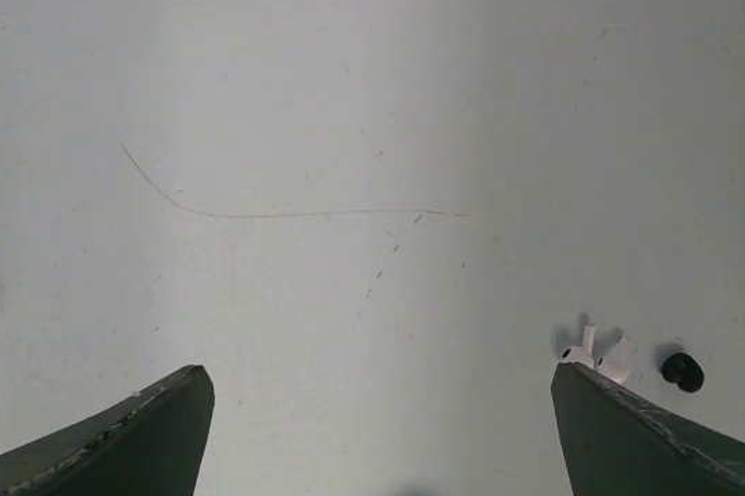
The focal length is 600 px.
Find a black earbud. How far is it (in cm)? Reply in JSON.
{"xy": [683, 373], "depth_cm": 36.6}
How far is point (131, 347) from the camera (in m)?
0.258
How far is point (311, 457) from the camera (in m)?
0.291
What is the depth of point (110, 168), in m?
0.250
